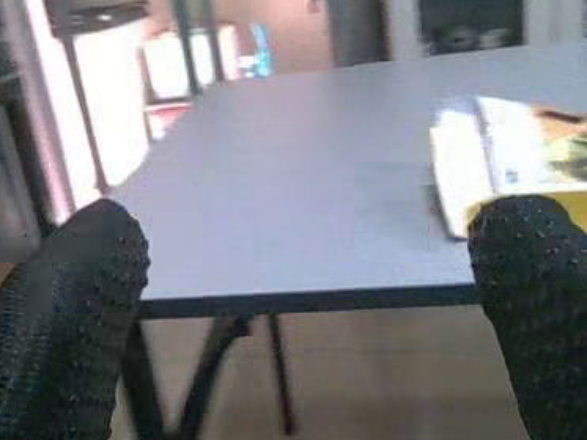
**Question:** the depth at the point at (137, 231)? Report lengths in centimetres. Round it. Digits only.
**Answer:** 10

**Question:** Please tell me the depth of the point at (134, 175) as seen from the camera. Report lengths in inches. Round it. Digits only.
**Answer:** 25

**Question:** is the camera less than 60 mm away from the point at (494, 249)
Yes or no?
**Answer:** no

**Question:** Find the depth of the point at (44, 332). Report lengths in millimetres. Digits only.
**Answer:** 66

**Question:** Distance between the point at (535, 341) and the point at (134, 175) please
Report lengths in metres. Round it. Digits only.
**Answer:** 0.60

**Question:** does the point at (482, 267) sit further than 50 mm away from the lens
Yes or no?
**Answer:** yes

